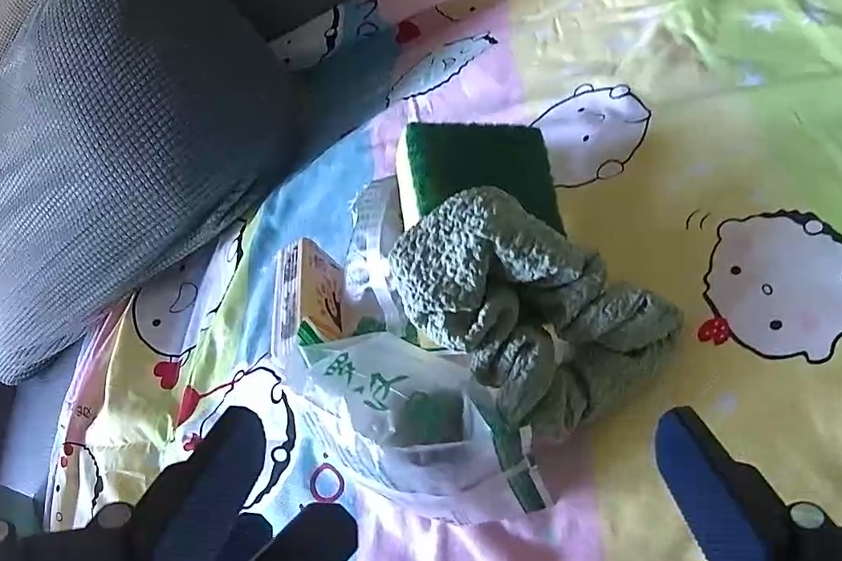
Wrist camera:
- the green cloth physical width (meters): 0.052
